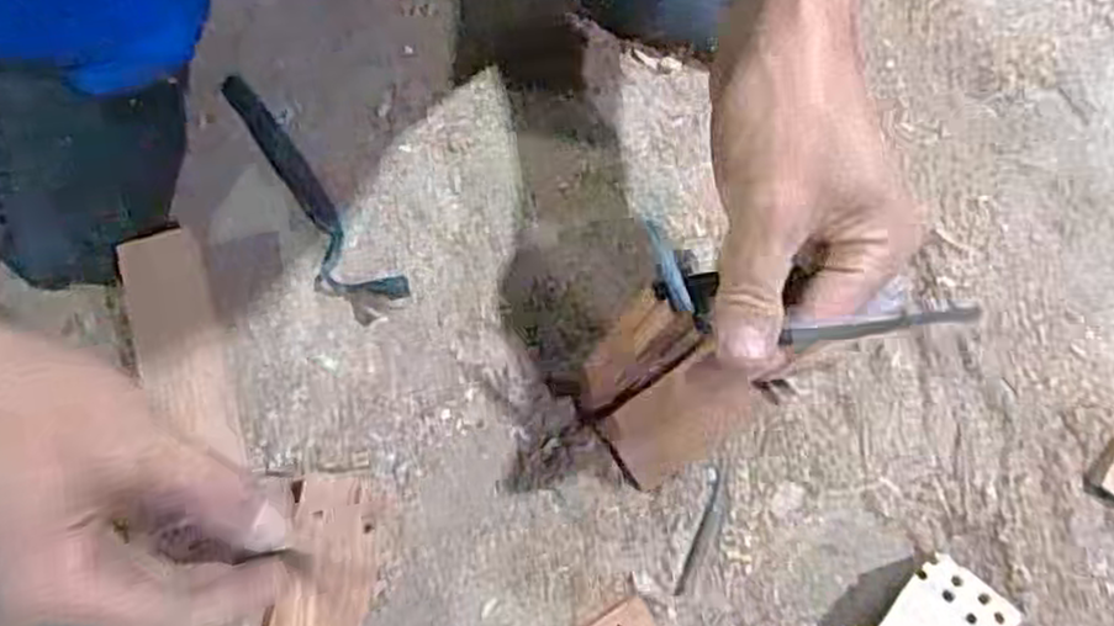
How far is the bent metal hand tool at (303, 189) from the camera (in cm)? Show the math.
Opposite edges: (221, 85), (396, 302)
Actual span across the view ≈ 13.4 cm
Span in the image = √((396 − 221)² + (302 − 85)²) = 279 px
Focal length ≈ 920 px
Depth = focal length × actual span / span in the image = 920 × 13.4 / 279 = 44.2 cm
